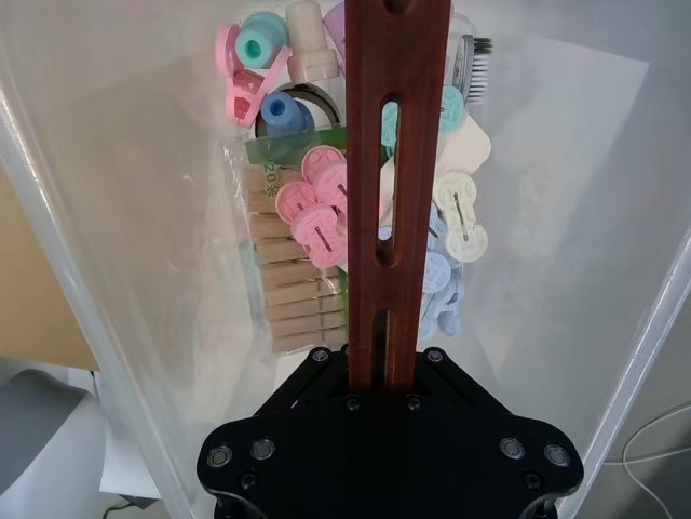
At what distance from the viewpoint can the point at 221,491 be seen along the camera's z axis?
0.098 meters

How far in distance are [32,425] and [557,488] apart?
1.706 feet

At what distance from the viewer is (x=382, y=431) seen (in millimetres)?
113

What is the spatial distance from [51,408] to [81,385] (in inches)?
2.22

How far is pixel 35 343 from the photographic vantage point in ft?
1.460

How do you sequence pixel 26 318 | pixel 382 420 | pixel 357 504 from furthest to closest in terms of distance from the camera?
pixel 26 318, pixel 382 420, pixel 357 504

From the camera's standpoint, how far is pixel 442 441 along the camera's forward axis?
0.361ft

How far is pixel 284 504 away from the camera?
95 millimetres

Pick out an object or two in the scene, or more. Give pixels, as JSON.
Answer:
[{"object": "pegs", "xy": [286, 297]}]

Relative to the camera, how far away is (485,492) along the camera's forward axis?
0.097m

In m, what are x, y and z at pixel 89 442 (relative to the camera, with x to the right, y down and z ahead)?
(-0.311, 0.224, 0.513)

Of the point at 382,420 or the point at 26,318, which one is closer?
the point at 382,420

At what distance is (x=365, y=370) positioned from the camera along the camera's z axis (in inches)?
4.96

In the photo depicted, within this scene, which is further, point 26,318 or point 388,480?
point 26,318

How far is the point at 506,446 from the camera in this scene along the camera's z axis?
0.109 meters

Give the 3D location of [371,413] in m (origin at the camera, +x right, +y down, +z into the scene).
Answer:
(0.008, 0.043, 0.119)

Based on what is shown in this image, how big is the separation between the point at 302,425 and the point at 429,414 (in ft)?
0.115

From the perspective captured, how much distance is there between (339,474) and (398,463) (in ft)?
0.049
